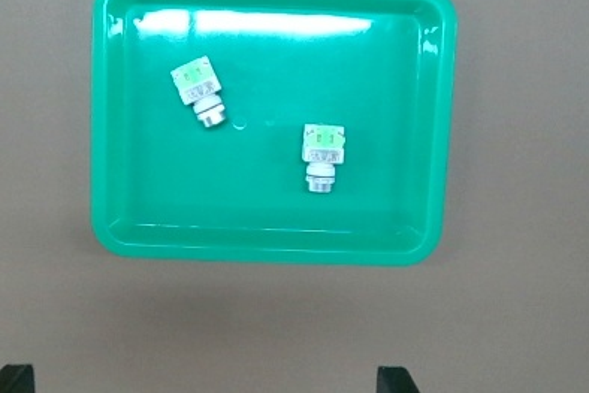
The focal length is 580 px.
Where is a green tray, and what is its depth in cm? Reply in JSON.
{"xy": [356, 56], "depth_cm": 55.6}
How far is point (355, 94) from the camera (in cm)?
56.1
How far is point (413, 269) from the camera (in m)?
0.582
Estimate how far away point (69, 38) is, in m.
0.550
